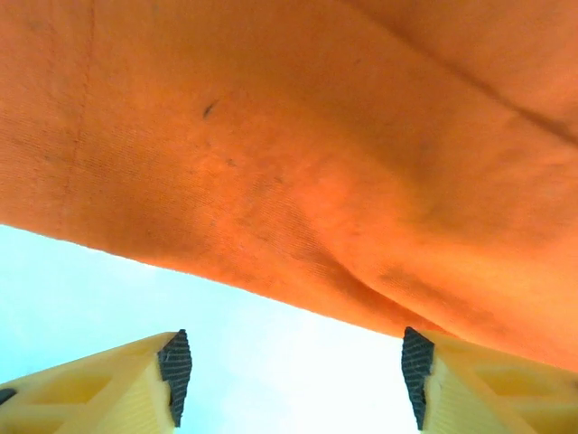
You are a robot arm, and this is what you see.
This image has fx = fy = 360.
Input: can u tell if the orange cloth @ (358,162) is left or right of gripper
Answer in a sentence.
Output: To line up with the orange cloth @ (358,162), the gripper must shift right.
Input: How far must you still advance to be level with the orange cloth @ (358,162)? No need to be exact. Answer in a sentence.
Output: The orange cloth @ (358,162) lies ahead of the gripper tips, along the gripper axis, by 1 in.
